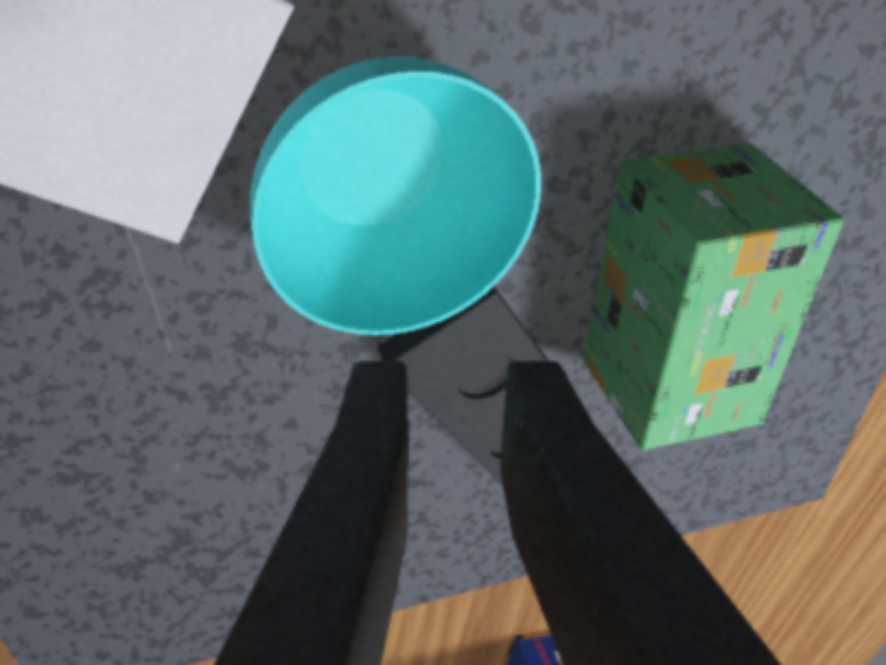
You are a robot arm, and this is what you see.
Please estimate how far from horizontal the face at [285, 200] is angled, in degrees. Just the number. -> 44
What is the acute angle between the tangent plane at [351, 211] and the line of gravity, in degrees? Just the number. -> 89
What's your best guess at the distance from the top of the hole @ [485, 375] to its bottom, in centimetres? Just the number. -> 0.3
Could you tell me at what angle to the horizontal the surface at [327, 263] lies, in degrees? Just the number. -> 53
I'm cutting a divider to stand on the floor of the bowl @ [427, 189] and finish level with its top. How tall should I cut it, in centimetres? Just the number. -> 3.3
